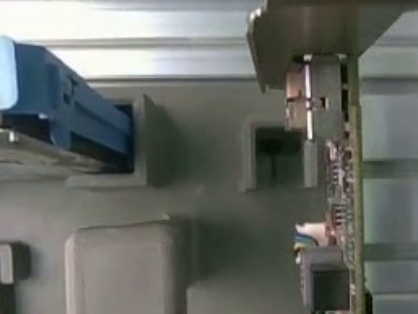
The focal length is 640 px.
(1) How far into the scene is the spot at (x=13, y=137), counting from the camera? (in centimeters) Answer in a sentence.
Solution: The camera sees the spot at (x=13, y=137) at a depth of 16.4 cm.
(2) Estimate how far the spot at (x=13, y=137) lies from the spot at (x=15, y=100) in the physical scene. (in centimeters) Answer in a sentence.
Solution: Going straight from the spot at (x=15, y=100) to the spot at (x=13, y=137) covers 2.0 cm.
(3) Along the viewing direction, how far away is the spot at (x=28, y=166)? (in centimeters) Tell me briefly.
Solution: The spot at (x=28, y=166) sits 24.0 cm from the camera.
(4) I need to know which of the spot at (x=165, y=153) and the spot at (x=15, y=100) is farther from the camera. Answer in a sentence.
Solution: Measured from the camera, the farther of the spot at (x=165, y=153) and the spot at (x=15, y=100) is the spot at (x=165, y=153).
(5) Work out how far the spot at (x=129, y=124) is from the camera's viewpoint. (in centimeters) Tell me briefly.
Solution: The spot at (x=129, y=124) sits 26.9 cm from the camera.
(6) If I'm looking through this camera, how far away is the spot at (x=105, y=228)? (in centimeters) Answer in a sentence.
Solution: By my estimate, the spot at (x=105, y=228) is 16.6 cm from the camera.
